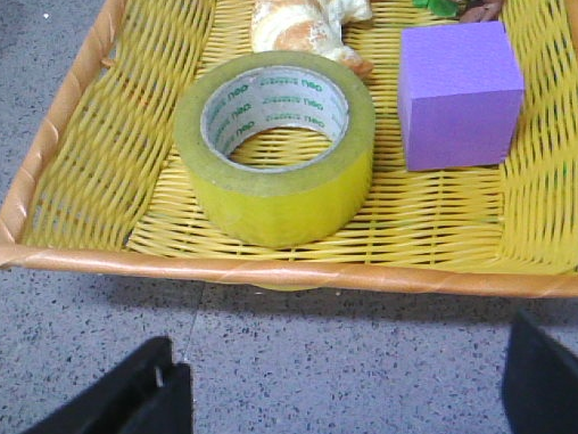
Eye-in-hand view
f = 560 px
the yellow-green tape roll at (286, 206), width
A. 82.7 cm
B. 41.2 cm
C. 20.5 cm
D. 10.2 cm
D. 10.2 cm
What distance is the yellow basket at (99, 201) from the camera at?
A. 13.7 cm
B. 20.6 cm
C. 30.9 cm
C. 30.9 cm
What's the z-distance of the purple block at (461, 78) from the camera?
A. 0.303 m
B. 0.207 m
A. 0.303 m
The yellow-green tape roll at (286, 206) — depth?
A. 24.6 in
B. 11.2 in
B. 11.2 in
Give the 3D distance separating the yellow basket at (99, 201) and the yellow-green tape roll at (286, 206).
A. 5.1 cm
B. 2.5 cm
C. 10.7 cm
C. 10.7 cm
